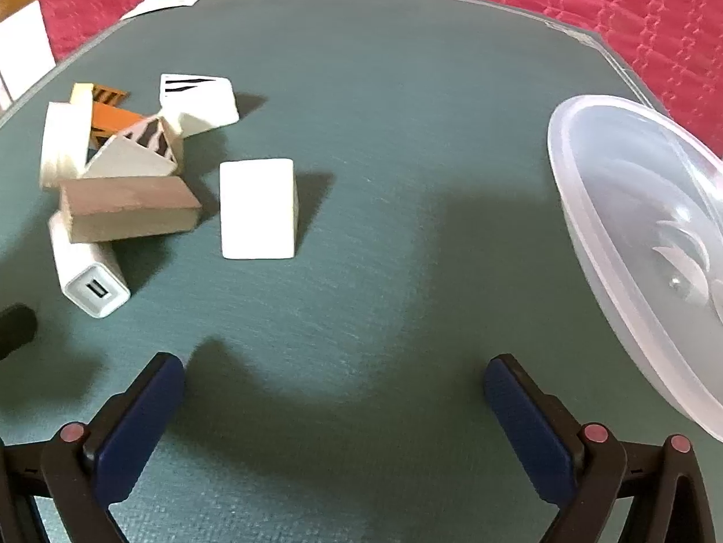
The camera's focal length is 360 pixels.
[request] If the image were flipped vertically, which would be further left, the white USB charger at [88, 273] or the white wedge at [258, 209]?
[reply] the white USB charger
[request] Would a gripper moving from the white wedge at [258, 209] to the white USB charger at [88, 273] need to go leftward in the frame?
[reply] yes
